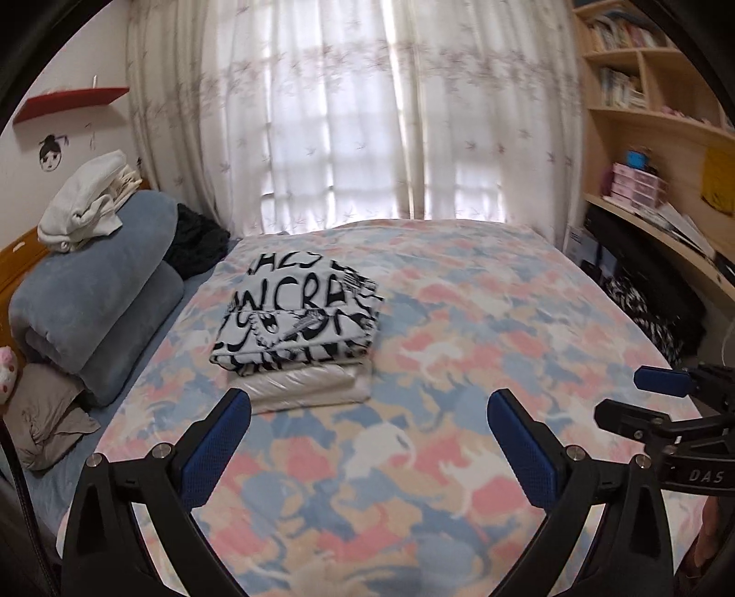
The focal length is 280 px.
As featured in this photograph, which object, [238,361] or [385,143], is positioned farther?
[385,143]

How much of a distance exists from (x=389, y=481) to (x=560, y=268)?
0.924m

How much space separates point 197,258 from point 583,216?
6.161 feet

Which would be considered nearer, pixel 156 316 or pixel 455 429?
pixel 455 429

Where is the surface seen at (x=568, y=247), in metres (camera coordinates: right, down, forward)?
(1.131, -0.352, 1.247)

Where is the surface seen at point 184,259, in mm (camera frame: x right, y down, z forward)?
(-794, -228, 1048)

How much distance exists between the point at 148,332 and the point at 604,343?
1.323m

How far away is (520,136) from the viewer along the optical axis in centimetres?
98.8

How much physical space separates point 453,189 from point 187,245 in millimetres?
1314

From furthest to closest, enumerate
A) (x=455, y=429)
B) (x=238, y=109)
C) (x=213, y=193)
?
(x=213, y=193) > (x=238, y=109) > (x=455, y=429)

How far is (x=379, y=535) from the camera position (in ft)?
1.005

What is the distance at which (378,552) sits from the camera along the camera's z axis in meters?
0.282

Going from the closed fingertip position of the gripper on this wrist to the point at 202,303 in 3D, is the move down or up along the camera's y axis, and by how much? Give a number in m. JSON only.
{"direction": "up", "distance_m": 0.061}

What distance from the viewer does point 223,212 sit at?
1.244m

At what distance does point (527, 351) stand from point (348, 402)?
424 mm

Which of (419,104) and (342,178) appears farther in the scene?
(342,178)

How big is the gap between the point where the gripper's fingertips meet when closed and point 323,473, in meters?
0.360

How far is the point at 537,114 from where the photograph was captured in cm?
87.7

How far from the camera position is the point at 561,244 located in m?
1.223

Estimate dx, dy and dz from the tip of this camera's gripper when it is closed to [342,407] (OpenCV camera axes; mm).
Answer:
(-43, 148, 385)

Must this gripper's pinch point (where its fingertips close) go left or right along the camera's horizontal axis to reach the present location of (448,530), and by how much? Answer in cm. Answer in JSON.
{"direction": "right", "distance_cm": 11.8}

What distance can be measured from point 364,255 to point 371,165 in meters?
0.530

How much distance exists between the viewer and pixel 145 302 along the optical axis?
702 mm

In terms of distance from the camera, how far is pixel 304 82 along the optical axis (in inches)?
37.53

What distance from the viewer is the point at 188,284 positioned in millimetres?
1008

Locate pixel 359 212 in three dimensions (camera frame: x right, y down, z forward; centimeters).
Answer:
(-2.8, -50.4, 138.6)

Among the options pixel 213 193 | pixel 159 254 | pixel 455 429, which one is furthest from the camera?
pixel 213 193
